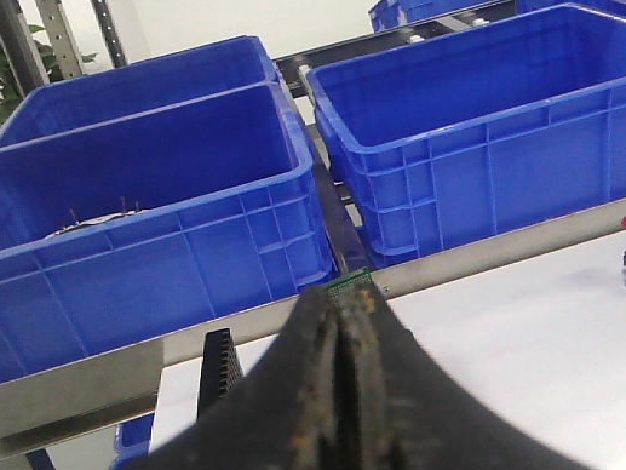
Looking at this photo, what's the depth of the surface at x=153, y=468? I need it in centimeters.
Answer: 6 centimeters.
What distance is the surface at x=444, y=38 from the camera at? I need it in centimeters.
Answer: 86 centimeters.
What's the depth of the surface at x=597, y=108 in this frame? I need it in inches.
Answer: 24 inches.
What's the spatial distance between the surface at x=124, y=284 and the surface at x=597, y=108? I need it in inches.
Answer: 21 inches.
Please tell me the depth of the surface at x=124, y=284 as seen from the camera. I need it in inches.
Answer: 24 inches.
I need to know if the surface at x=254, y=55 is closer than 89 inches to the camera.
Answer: Yes.
